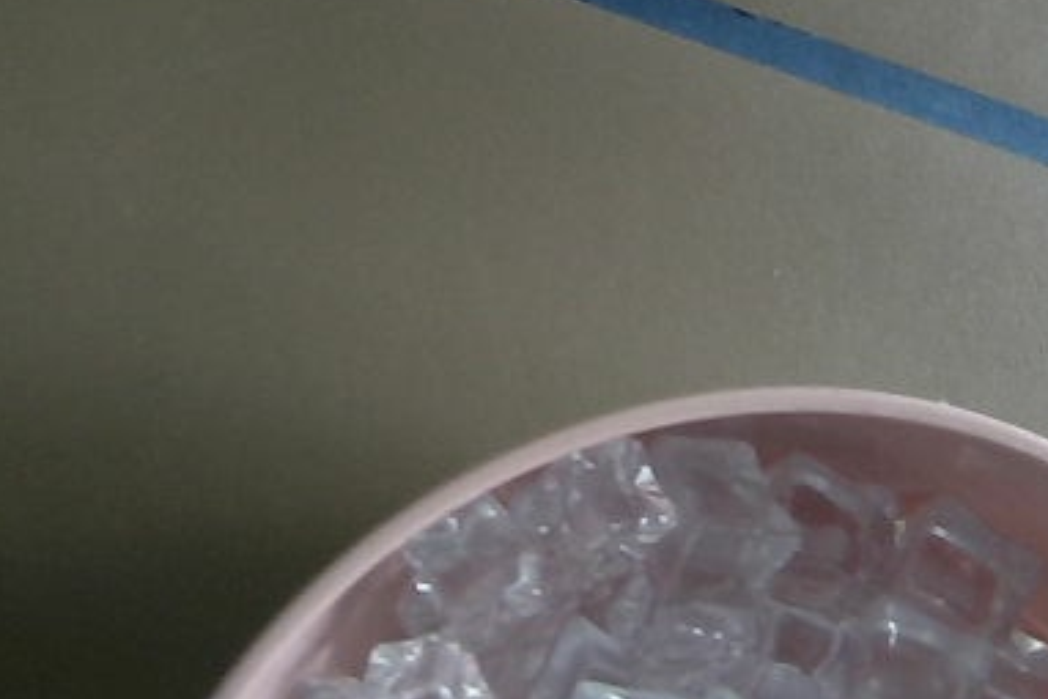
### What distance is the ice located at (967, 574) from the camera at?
24 cm

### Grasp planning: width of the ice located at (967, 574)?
3 cm

